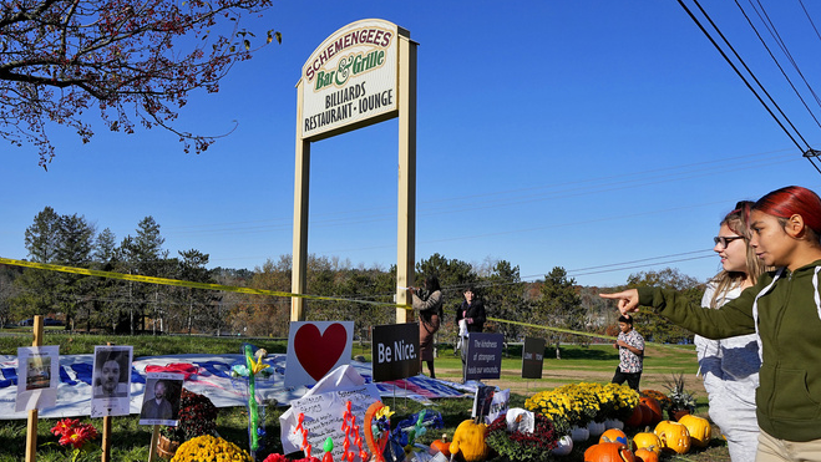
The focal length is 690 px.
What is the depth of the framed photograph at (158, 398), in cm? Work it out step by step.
Edge pixels: (164, 372), (156, 425)
True size ≈ 35.8 cm
Apparent size = √((164 - 156)² + (425 - 372)²) = 54 px
Distance = focal length · true size / apparent size = 690 · 35.8 / 54 = 457.4 cm
